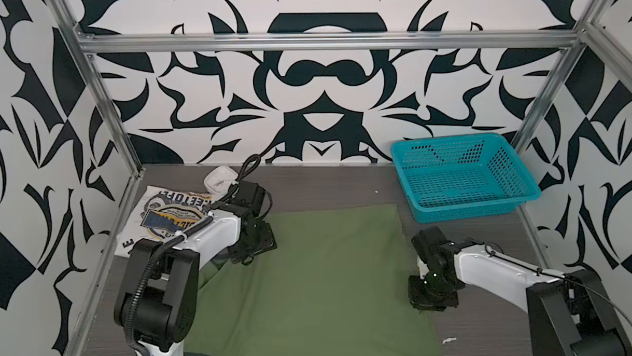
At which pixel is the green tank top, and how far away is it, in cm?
(336, 302), 94.5 cm
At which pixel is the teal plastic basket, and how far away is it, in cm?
(474, 175), 121.7 cm
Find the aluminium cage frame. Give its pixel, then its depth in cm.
(92, 44), 95.3 cm
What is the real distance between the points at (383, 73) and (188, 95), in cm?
53.6
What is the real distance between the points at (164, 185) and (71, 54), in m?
0.40
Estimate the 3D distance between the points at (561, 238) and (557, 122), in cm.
30.7
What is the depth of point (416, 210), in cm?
100.0
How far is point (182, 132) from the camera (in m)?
1.18
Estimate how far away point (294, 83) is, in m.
1.07
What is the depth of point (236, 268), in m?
0.98
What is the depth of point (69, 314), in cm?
94.4
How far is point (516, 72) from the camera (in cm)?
103.6
